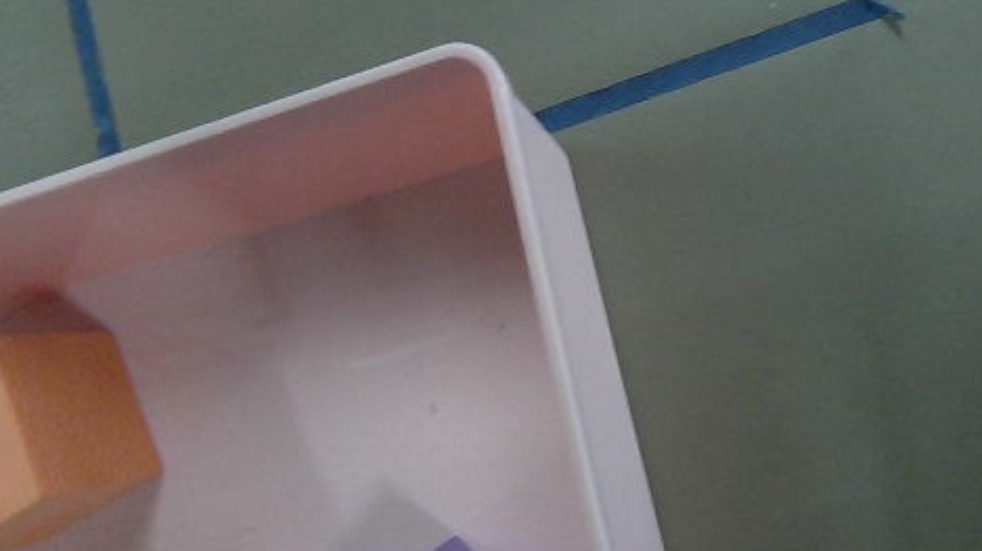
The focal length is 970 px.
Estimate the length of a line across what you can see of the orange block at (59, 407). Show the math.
Physical span ≈ 7.3 cm
Edges: (58, 334), (63, 527)
Span in pixels = √((63 - 58)² + (527 - 334)²) = 193 px
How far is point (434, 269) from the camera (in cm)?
36.5
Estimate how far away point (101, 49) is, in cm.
40.6
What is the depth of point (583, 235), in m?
0.348
